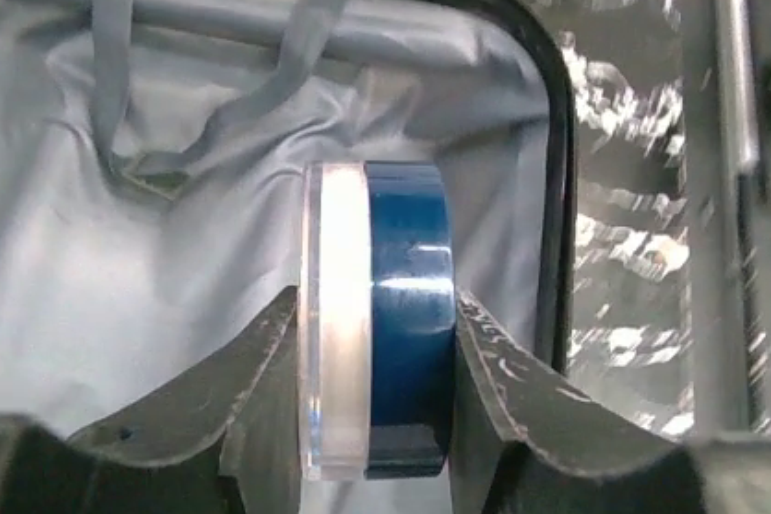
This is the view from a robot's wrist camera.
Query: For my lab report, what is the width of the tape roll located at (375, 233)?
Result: 26 millimetres
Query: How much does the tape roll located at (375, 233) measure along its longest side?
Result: 57 millimetres
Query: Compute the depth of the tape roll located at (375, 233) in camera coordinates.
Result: 123 millimetres
